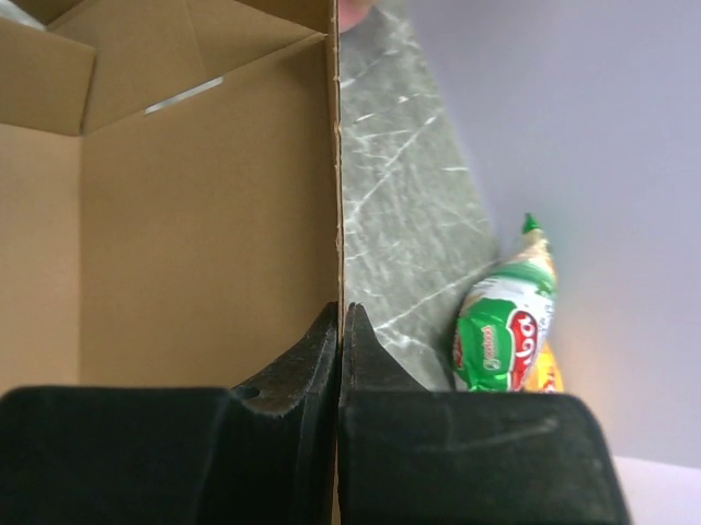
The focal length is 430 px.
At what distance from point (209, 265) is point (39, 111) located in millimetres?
146

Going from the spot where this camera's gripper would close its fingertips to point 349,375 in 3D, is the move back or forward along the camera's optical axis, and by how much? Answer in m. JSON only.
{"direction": "back", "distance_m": 0.064}

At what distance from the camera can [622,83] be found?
1.591 ft

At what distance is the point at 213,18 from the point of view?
19.9 centimetres

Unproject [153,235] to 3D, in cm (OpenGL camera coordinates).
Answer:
(-10.8, 1.3, -22.5)

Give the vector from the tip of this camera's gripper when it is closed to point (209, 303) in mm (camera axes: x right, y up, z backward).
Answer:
(-66, -2, -55)

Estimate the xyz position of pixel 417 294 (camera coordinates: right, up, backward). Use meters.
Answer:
(0.068, -0.040, -0.497)

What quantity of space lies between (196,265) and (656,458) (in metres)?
0.763

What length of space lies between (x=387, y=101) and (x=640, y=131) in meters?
0.296

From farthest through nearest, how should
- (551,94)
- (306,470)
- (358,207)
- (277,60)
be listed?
1. (551,94)
2. (358,207)
3. (277,60)
4. (306,470)

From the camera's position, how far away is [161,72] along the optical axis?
0.727 feet

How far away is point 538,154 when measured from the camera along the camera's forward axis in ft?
1.885

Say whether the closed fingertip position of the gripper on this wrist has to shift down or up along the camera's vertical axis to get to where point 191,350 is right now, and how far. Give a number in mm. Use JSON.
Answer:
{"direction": "down", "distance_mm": 26}

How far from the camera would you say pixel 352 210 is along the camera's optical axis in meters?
0.437

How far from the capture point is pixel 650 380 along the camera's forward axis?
0.615 meters

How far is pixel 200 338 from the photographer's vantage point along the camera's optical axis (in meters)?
0.206

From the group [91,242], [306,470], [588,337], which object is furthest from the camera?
[588,337]

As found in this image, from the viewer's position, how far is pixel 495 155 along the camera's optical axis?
0.610 m

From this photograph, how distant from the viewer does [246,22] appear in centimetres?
19.1

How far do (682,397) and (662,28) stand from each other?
0.482 meters

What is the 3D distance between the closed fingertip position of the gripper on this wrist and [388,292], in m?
0.313

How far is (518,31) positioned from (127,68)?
46.6 centimetres

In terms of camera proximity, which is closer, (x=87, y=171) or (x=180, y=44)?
(x=180, y=44)

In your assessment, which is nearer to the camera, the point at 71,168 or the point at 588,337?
the point at 71,168

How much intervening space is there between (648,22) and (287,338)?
51.2 centimetres

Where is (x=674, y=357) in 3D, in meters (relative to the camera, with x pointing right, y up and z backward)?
(0.432, -0.133, -0.583)

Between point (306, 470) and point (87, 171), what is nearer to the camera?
point (306, 470)
